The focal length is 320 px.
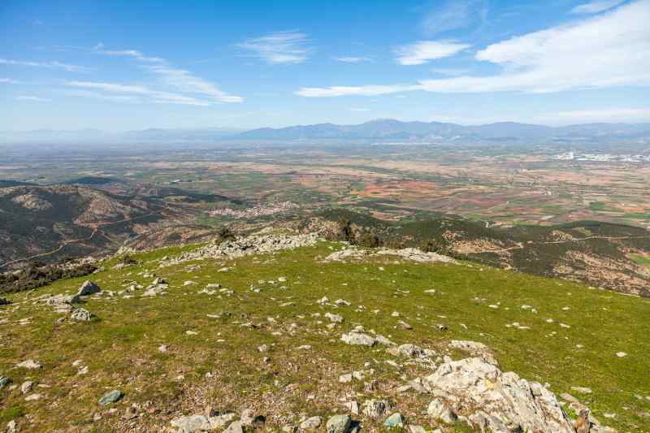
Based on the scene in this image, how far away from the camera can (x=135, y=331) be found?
53.9 feet

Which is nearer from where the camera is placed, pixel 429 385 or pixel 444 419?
pixel 444 419

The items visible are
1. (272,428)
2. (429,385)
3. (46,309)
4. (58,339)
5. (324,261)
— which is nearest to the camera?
(272,428)

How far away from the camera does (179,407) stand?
10.9 meters

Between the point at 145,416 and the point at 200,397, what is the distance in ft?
5.60

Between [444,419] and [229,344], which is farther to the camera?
[229,344]

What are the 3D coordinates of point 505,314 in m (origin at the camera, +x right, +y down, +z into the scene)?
(14.01, 7.62, 24.89)

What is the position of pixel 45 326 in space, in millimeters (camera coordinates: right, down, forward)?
(-14375, 5675, 16500)

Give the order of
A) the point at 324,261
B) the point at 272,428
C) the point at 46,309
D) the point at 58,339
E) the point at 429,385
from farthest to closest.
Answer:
the point at 324,261, the point at 46,309, the point at 58,339, the point at 429,385, the point at 272,428

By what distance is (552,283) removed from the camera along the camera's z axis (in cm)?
3534

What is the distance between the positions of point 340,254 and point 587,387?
28.5m

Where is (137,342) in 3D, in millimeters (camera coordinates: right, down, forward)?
(-8858, 5956, 15195)

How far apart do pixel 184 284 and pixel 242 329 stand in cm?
1196

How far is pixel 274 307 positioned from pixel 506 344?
14590mm

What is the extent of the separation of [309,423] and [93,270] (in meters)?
37.9

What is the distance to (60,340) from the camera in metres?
15.1

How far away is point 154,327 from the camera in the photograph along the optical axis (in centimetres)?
1691

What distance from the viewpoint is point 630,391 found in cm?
1499

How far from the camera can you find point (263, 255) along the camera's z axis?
133ft

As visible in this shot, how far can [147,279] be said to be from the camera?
2936 cm

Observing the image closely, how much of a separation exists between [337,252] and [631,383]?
3039 centimetres

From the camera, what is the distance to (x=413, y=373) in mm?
13930

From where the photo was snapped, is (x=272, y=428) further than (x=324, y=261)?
No
